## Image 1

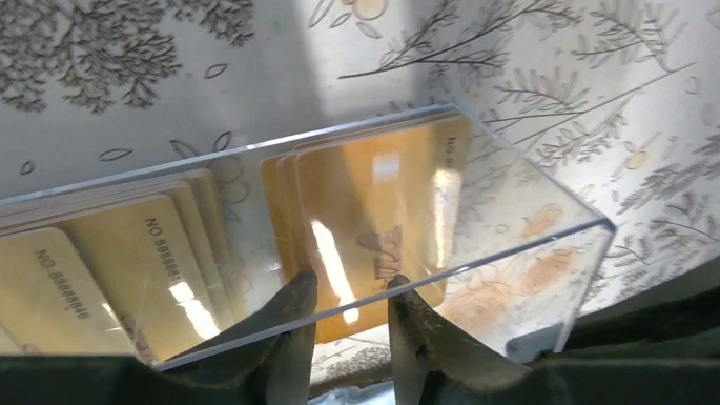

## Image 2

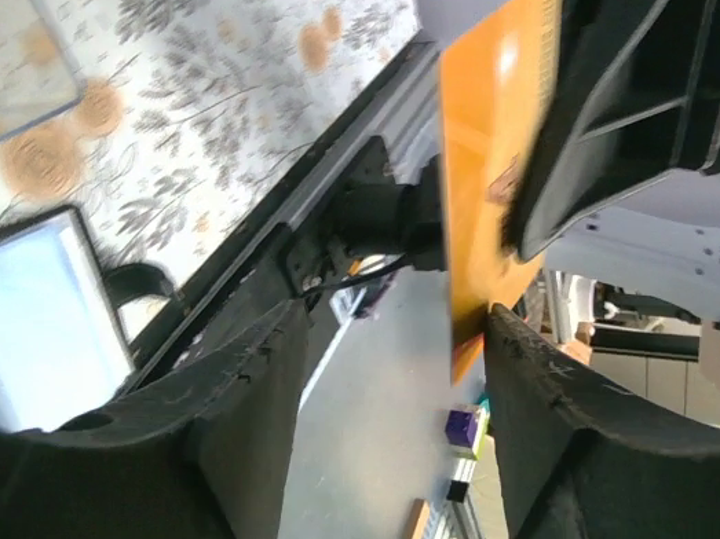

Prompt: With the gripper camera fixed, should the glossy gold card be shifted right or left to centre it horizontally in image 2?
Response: left

